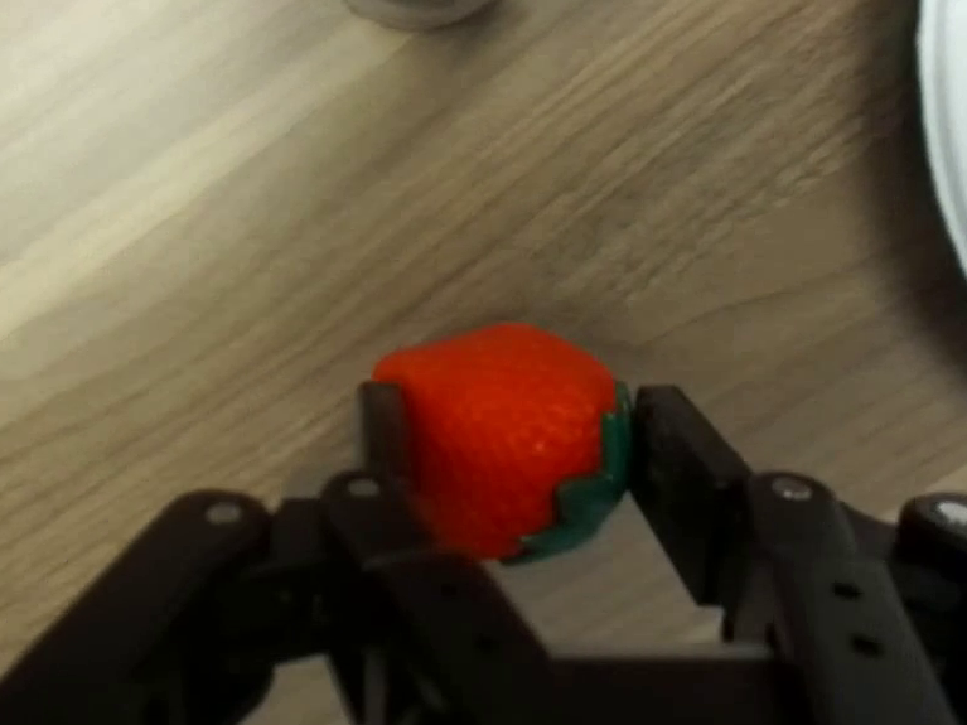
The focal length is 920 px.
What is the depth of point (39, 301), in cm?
20.6
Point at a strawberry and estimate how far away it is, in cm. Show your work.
Position in the image: (516, 402)
Endpoints: (480, 330), (554, 552)
Apparent size = √((554 - 480)² + (552 - 330)²) = 234 px
True size ≈ 4.1 cm
Distance = focal length × true size / apparent size = 920 × 4.1 / 234 = 16.1 cm
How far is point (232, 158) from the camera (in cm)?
20.0
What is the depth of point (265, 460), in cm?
21.4
